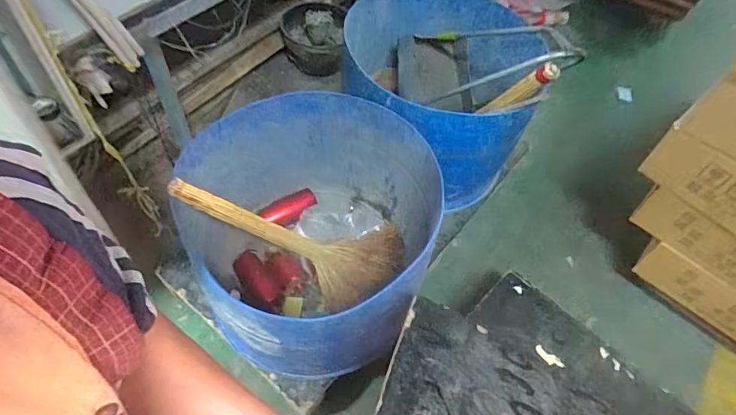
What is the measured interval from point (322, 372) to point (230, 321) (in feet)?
1.031

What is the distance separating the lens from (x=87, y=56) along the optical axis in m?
1.010

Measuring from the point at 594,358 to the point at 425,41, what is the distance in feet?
3.386

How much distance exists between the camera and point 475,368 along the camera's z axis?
0.778m

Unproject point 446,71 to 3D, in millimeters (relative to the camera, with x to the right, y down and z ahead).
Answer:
(262, -455, 1569)

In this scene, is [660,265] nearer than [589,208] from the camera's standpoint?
Yes

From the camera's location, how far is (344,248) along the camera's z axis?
122.9cm

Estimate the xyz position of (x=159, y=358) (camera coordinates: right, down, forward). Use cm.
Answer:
(-17.5, 12.7, 39.5)

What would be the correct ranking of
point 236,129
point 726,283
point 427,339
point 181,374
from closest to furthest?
point 181,374, point 427,339, point 236,129, point 726,283

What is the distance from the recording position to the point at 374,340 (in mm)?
1062

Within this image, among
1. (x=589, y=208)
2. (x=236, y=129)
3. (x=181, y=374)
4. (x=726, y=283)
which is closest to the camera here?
(x=181, y=374)

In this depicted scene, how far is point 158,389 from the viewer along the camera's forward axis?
1.300 ft

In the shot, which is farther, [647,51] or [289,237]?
[647,51]

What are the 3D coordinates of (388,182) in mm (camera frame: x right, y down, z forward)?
(59, -71, 1334)

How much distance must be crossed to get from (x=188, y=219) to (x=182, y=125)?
379 mm

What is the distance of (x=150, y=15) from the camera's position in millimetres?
1088

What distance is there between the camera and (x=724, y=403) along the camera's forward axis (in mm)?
1357

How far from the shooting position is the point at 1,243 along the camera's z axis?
18.2 centimetres

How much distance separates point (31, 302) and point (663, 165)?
4.282 ft

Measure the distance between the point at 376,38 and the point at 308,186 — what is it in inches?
21.35

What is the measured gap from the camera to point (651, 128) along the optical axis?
1.826 metres

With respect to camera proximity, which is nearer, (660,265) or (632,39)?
(660,265)

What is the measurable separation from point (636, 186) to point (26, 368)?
1.902 m
